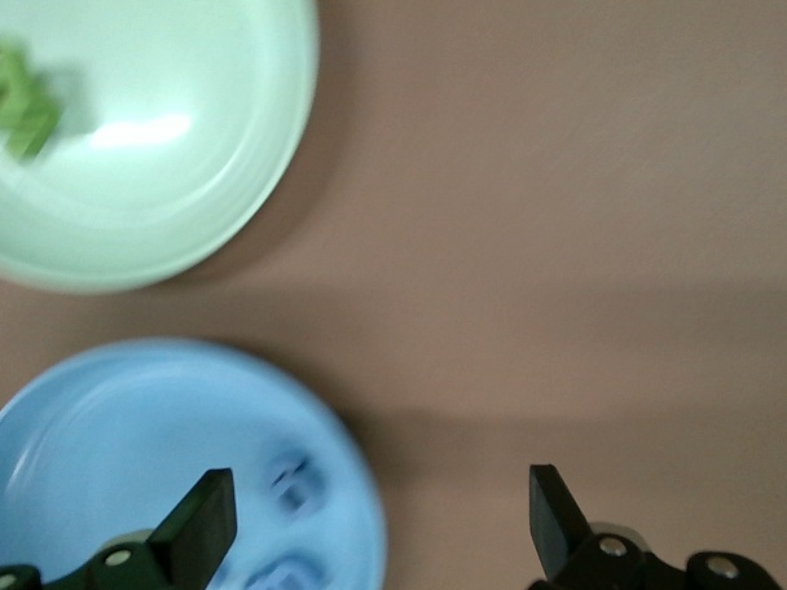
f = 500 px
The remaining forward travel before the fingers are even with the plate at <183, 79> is 8 centimeters.
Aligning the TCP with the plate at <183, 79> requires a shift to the left.
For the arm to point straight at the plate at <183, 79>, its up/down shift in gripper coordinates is 15 centimeters up.
